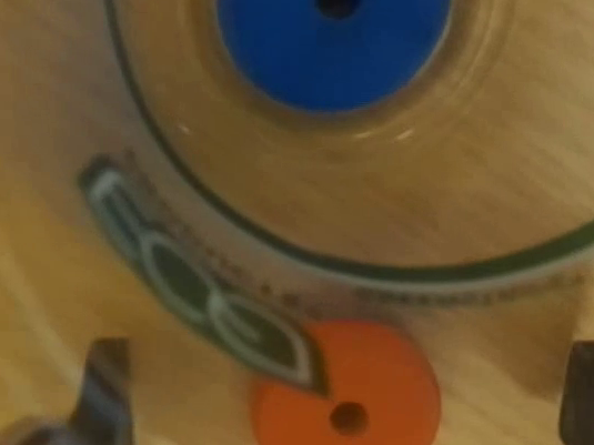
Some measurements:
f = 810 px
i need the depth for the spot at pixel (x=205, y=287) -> It's roughly 16.2 centimeters from the lens.
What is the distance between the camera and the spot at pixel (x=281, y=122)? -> I'd say 14.9 centimeters.
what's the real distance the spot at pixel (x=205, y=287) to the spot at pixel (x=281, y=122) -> Estimated: 3.7 centimeters.
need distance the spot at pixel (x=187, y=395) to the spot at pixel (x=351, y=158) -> ~6.0 centimeters
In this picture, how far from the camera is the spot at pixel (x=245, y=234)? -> I'd estimate 15.9 centimeters.
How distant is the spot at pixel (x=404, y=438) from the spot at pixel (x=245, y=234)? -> I'd say 5.6 centimeters.
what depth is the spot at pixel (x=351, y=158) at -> Its depth is about 15.4 centimeters.
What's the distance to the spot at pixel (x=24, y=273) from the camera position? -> Roughly 15.8 centimeters.
